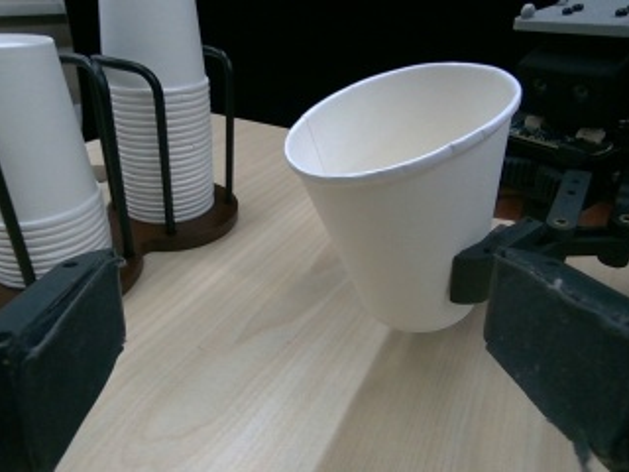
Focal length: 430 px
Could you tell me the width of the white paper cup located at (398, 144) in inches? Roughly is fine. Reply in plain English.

My estimate is 3 inches.

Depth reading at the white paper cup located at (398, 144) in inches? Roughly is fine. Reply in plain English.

That's 7 inches.

